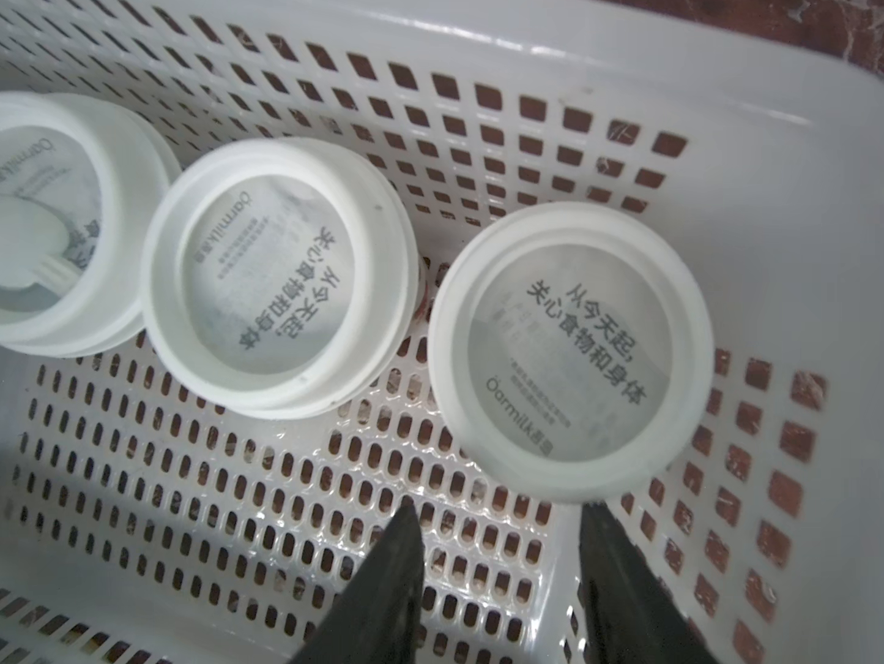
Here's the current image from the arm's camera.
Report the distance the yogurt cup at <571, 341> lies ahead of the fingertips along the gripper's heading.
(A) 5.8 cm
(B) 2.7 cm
(B)
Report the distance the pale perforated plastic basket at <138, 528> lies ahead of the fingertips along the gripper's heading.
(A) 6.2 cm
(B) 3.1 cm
(A)
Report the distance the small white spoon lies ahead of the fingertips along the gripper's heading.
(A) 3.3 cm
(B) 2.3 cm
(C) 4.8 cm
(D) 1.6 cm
(C)
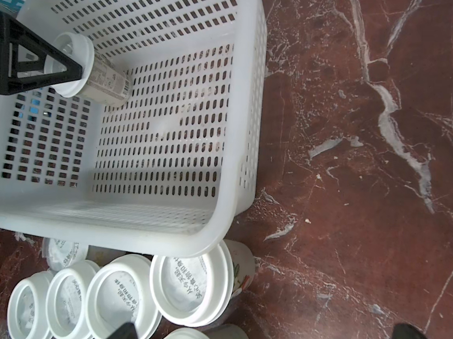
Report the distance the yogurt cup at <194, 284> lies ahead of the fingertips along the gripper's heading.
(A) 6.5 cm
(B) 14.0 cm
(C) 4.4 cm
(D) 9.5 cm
(D)
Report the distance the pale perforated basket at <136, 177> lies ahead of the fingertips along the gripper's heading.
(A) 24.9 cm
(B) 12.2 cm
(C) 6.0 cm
(A)
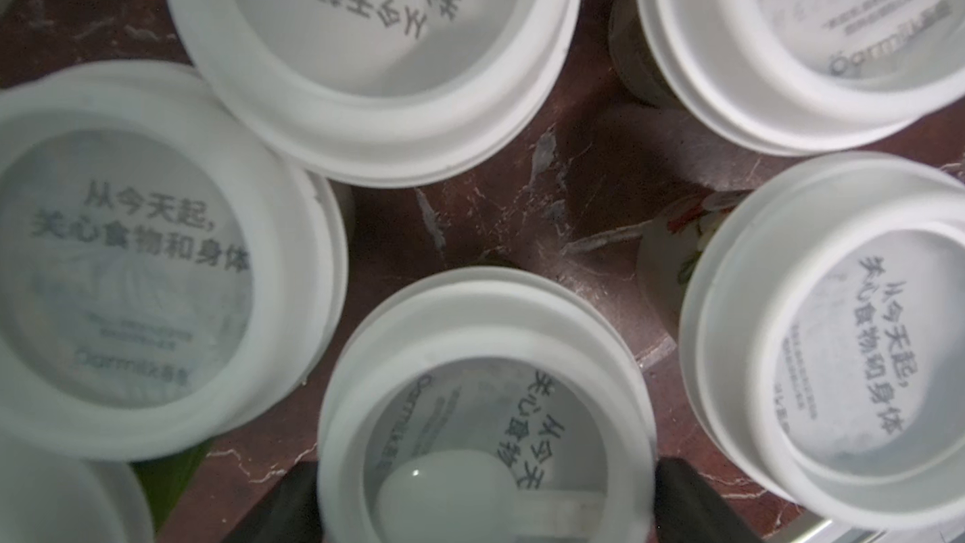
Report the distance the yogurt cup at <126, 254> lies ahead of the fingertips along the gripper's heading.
1.5 cm
